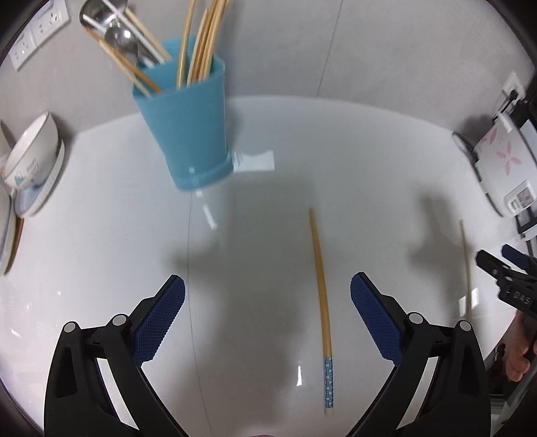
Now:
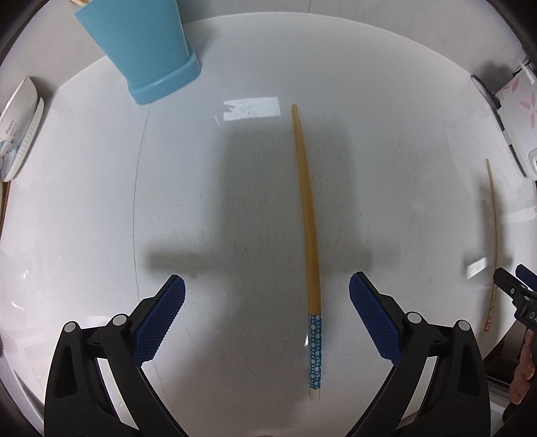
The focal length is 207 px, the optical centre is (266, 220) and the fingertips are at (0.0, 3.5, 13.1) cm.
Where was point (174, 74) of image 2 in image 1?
[214, 170]
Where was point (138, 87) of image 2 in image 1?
[182, 177]
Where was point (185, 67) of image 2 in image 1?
[223, 164]
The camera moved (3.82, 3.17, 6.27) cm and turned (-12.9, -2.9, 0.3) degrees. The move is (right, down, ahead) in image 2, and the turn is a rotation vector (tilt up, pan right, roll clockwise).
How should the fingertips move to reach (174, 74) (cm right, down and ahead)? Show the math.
Same point in image 1: (214, 170)
Lens distortion: too large to triangulate
Estimated depth ≈ 14.3 cm
Right of the camera ≈ -8.6 cm
Down from the camera ≈ -13.6 cm
Offset = (right, down, depth) - fingertips = (-8.6, -13.6, 14.3) - (0.0, 3.5, 13.1) = (-8.6, -17.1, 1.2) cm
Between the fingers? no
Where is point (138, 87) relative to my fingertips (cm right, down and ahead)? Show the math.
Same point in image 1: (182, 177)
Lens distortion: too large to triangulate
Estimated depth ≈ 13.8 cm
Right of the camera ≈ -12.1 cm
Down from the camera ≈ -12.6 cm
Offset = (right, down, depth) - fingertips = (-12.1, -12.6, 13.8) - (0.0, 3.5, 13.1) = (-12.1, -16.1, 0.7) cm
Between the fingers? no
